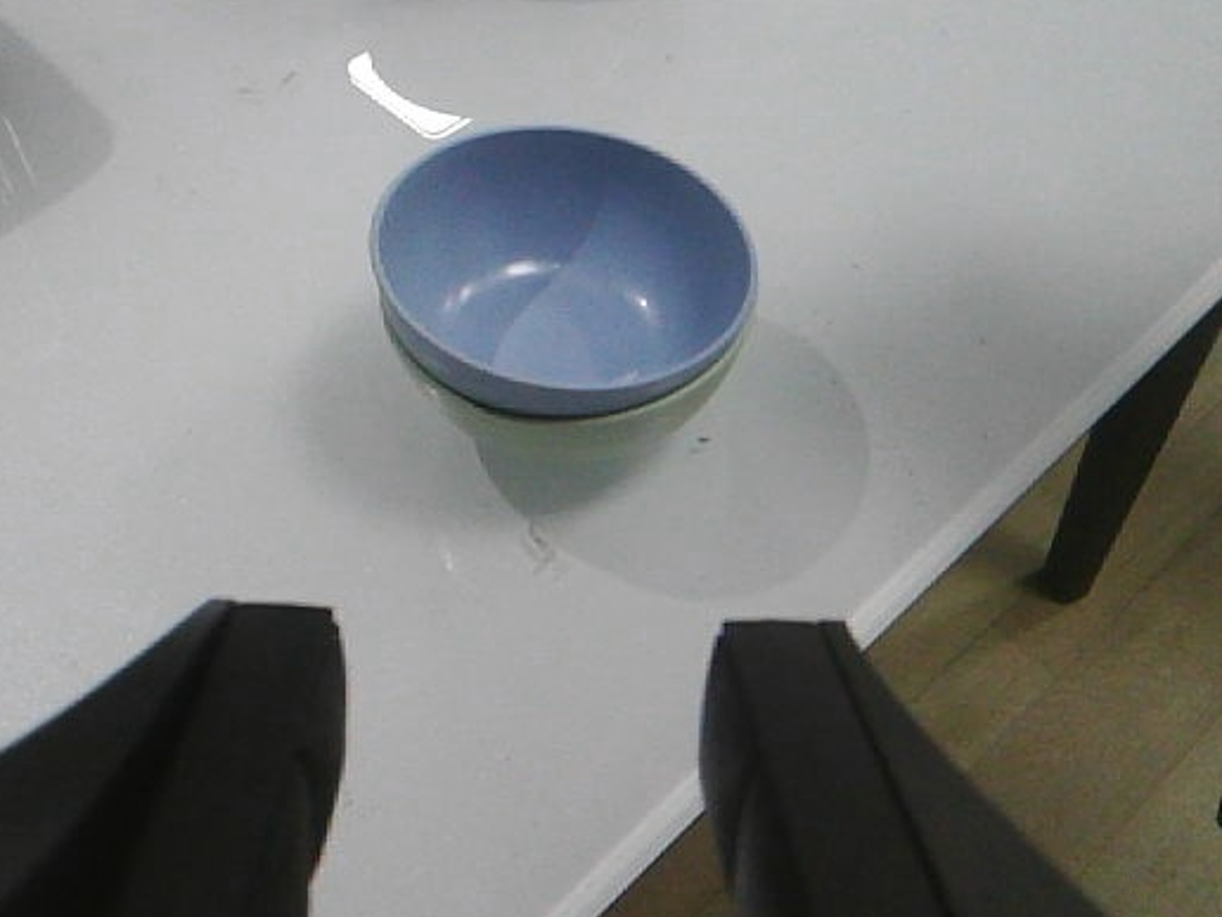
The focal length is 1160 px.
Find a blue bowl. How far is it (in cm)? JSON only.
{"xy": [562, 273], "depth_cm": 45.8}
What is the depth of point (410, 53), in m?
0.595
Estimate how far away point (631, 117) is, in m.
0.552
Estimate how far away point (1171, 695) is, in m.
1.117
